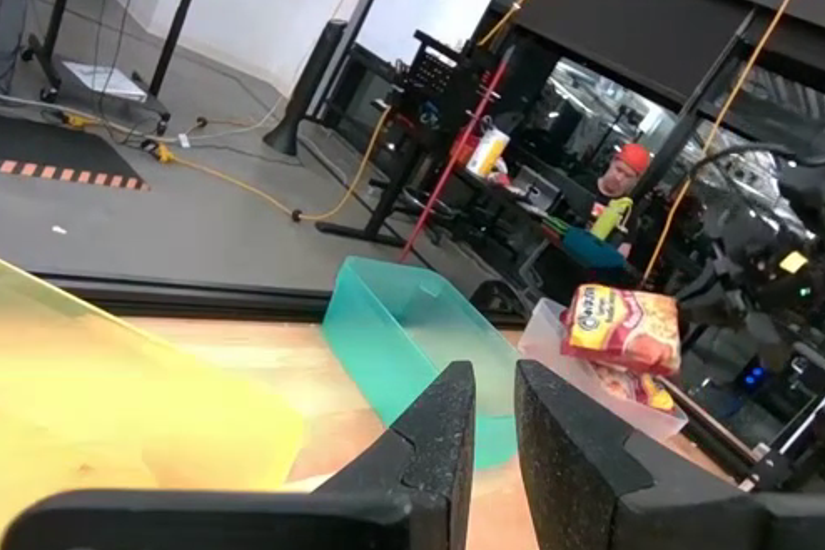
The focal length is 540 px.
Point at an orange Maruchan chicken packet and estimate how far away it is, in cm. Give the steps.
Position in the image: (623, 333)
Opposite edges: (567, 320), (679, 338)
Size in pixels = √((679 − 567)² + (338 − 320)²) = 113 px
Actual size ≈ 11.1 cm
Distance from the camera = focal length × actual size ÷ size in pixels = 540 × 11.1 ÷ 113 = 53.0 cm
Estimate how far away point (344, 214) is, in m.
3.017
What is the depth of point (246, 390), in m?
0.246
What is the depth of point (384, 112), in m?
2.459
